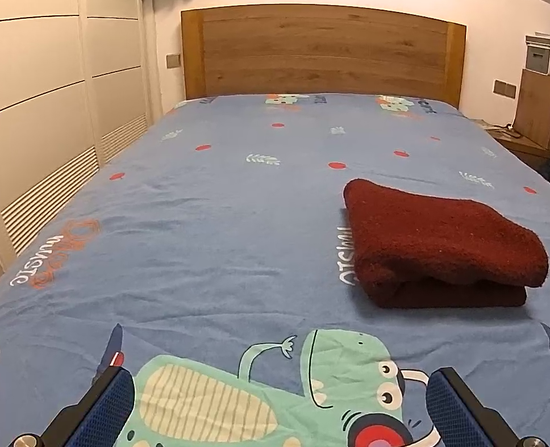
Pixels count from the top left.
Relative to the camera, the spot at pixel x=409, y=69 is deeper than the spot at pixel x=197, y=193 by 41.8 inches.
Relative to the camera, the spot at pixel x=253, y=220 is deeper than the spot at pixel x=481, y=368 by 11.2 inches.
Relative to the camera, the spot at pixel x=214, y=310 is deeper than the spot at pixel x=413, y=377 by 3.5 inches.
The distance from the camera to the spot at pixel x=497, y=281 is 14.4 inches.
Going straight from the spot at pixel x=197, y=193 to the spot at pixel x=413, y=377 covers 21.1 inches.
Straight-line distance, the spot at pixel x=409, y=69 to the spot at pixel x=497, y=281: 69.2 inches.
